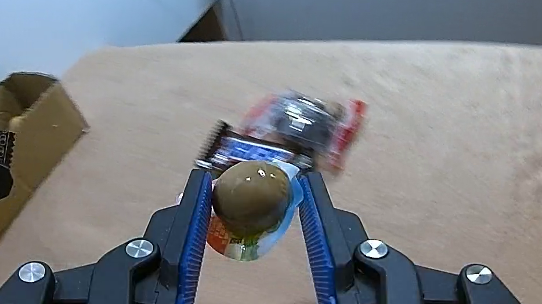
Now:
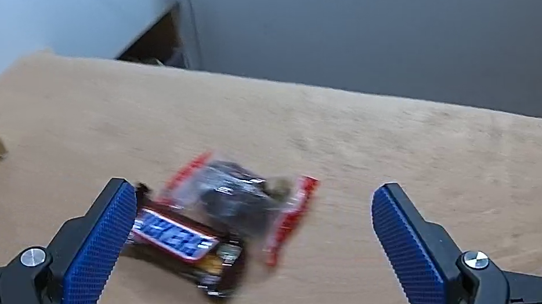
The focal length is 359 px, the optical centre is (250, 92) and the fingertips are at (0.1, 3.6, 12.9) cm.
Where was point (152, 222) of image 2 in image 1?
[239, 146]
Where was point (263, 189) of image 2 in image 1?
[324, 110]
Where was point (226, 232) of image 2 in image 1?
[298, 146]
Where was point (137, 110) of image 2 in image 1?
[206, 75]
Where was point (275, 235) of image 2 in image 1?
[337, 145]
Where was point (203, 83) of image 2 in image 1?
[258, 49]
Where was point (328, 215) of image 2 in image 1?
[376, 129]
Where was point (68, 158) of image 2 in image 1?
[150, 120]
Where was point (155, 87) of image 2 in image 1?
[216, 57]
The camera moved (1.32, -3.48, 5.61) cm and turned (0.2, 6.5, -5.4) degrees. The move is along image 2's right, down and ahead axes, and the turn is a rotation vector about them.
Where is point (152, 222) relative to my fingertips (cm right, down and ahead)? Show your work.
Same point in image 1: (239, 146)
Lens distortion: too large to triangulate
Depth by eye ≈ 17.8 cm
Right of the camera ≈ -5.3 cm
Down from the camera ≈ 7.0 cm
From the fingertips = (right, down, depth) − fingertips = (-5.3, 7.0, 17.8) − (0.1, 3.6, 12.9) = (-5.4, 3.4, 4.9) cm
Between the fingers? no
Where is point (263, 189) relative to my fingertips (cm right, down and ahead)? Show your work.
Same point in image 1: (324, 110)
Lens distortion: small
With the camera's turn undone = (324, 110) rotated by (-0.2, -6.5, 5.4) degrees = (280, 116)
Parallax in y = 116 − 189 = -73 px
Pixels from centre = 116 − 92 = 24 px
Depth = (focal length × move down − pixels from centre × move ahead) ÷ parallax = (359 × (-3.48) − 24 × 5.61) ÷ (-73) = (-1249.32 − 134.64) ÷ (-73) = -1383.96 ÷ (-73) = 19.0 cm
Right of the camera = (x − centre x) × depth ÷ focal length = (263 − 250) × 19.0 ÷ 359 = 0.7 cm
Down from the camera = (y − centre y) × depth ÷ focal length = (189 − 92) × 19.0 ÷ 359 = 5.1 cm
From the fingertips = (right, down, depth) − fingertips = (0.7, 5.1, 19.0) − (0.1, 3.6, 12.9) = (0.6, 1.5, 6.1) cm
Between the fingers? no
